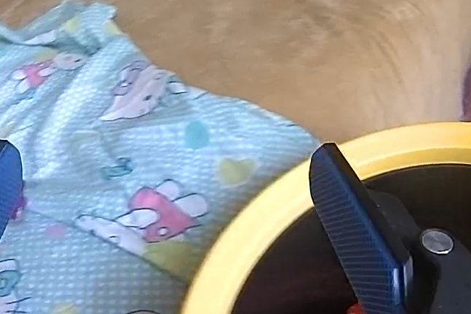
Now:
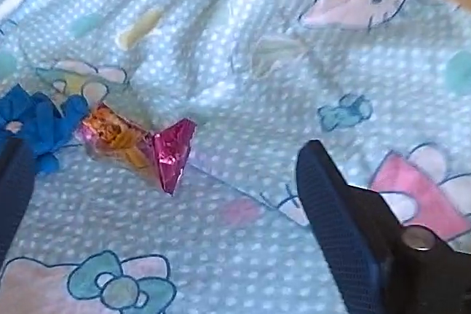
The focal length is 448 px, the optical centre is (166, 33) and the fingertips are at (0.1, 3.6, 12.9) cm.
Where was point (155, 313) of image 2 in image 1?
[10, 289]
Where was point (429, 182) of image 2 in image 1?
[166, 201]
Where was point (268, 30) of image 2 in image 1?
[79, 127]
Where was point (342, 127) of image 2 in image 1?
[115, 177]
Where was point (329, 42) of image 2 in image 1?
[113, 129]
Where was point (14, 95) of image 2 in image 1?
out of view
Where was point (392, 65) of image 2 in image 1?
[149, 137]
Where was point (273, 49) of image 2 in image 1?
[81, 138]
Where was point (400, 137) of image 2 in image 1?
[150, 178]
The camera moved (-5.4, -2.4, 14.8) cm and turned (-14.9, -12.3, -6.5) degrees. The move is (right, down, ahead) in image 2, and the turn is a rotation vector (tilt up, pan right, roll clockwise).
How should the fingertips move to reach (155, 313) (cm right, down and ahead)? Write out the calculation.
Match in image 1: (10, 289)
Lens distortion: too large to triangulate
Estimated depth ≈ 15.4 cm
Right of the camera ≈ -0.4 cm
Down from the camera ≈ 11.2 cm
Offset = (right, down, depth) - fingertips = (-0.4, 11.2, 15.4) - (0.1, 3.6, 12.9) = (-0.5, 7.6, 2.5) cm
Is that point where the fingertips would close? no
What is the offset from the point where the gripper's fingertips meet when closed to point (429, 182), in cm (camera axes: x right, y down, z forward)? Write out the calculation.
Match in image 1: (166, 201)
Lens distortion: too large to triangulate
Estimated depth ≈ 15.7 cm
Right of the camera ≈ 11.1 cm
Down from the camera ≈ 6.2 cm
Offset = (right, down, depth) - fingertips = (11.1, 6.2, 15.7) - (0.1, 3.6, 12.9) = (11.0, 2.6, 2.8) cm
Is that point where the fingertips would close? no
